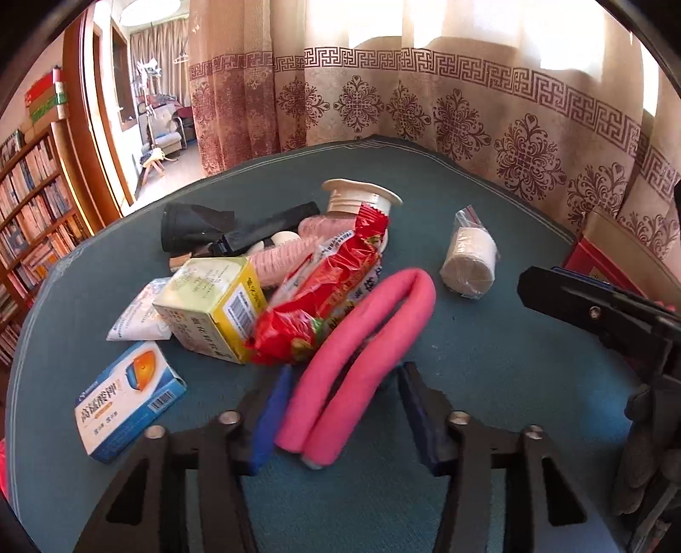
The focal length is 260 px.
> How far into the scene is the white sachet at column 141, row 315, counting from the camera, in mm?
The depth is 135 mm.
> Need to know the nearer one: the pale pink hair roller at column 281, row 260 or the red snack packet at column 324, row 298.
The red snack packet is closest.
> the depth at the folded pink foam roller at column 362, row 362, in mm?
The depth is 103 mm.
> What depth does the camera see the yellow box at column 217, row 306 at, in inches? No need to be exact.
5 in, roughly.
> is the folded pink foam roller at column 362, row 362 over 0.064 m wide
Nope
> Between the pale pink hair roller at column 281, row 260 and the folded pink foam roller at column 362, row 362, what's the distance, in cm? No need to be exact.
Roughly 9 cm in a straight line.
